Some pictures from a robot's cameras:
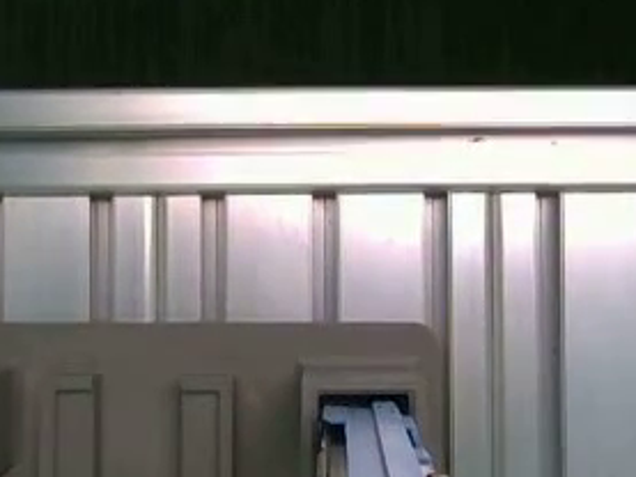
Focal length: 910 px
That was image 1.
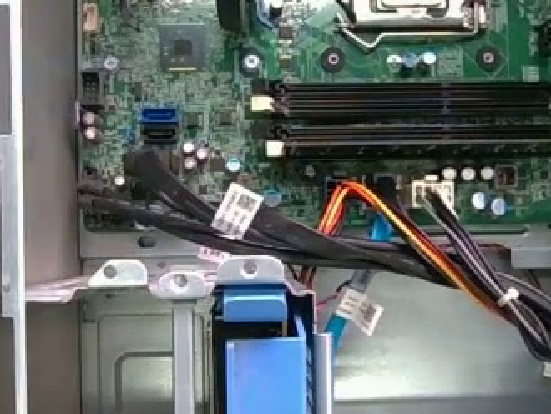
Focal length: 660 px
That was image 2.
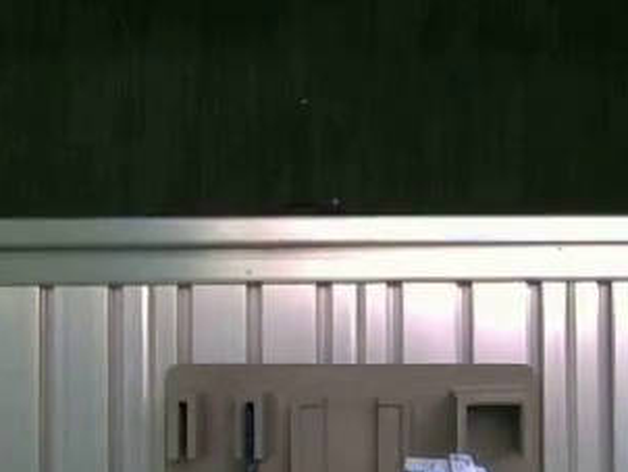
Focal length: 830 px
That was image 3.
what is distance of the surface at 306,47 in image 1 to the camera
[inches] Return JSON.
{"answer_in": 44.6}
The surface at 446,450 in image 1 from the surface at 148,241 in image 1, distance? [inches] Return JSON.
{"answer_in": 5.1}
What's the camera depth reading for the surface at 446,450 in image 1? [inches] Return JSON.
{"answer_in": 12.6}
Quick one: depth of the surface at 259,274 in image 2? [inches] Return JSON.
{"answer_in": 6.6}
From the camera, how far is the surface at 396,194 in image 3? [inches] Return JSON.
{"answer_in": 50.3}
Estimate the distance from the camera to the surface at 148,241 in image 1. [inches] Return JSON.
{"answer_in": 12.7}
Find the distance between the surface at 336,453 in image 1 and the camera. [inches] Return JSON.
{"answer_in": 8.8}
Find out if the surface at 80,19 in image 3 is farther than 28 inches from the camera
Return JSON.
{"answer": true}
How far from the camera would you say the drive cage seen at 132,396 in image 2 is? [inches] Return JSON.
{"answer_in": 12.5}
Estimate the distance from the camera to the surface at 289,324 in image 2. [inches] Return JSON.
{"answer_in": 7.1}
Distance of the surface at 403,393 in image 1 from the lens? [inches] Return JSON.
{"answer_in": 11.1}
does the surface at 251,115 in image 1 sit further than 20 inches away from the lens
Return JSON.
{"answer": false}
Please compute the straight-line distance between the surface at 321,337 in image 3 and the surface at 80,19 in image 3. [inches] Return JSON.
{"answer_in": 41.5}
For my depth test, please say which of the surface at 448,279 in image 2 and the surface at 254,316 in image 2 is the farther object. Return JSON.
{"answer": "surface at 448,279 in image 2"}
